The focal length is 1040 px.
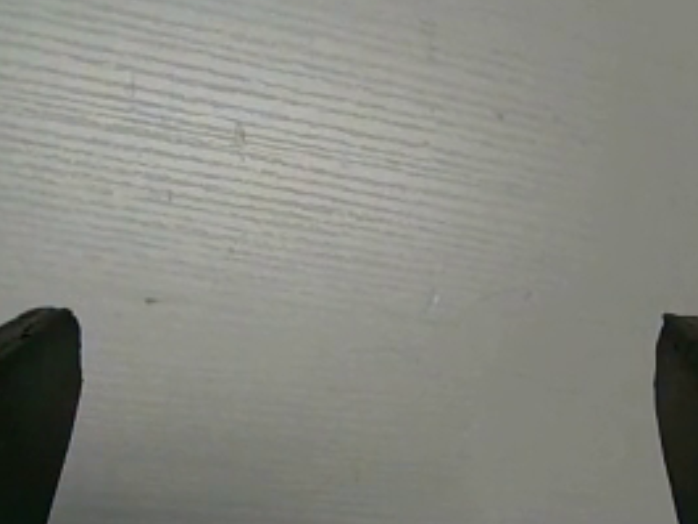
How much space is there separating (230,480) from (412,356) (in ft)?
0.202

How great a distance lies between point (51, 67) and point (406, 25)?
0.102 m

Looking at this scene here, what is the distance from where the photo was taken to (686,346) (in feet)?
0.433

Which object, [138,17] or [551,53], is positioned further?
[551,53]

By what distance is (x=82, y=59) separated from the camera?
28.1cm

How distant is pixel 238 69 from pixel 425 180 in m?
0.063

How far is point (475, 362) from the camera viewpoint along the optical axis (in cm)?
30.5

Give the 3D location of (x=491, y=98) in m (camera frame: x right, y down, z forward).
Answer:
(0.043, -0.049, 0.310)

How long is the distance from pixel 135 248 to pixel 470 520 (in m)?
0.123

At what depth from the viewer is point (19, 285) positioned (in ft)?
0.900

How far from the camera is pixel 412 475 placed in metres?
0.298

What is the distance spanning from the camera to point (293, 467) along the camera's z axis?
11.42 inches

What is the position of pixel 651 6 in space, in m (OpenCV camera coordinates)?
(0.098, -0.082, 0.325)

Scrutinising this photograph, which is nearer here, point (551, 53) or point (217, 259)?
point (217, 259)

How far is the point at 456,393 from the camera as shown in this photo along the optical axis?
303mm

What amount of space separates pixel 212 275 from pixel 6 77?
0.247ft

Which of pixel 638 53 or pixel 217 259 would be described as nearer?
pixel 217 259

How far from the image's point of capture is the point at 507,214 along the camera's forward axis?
1.014 ft

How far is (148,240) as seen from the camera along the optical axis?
283 millimetres

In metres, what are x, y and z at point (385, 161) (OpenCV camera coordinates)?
(0.011, -0.029, 0.300)

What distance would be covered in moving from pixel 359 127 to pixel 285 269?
47mm
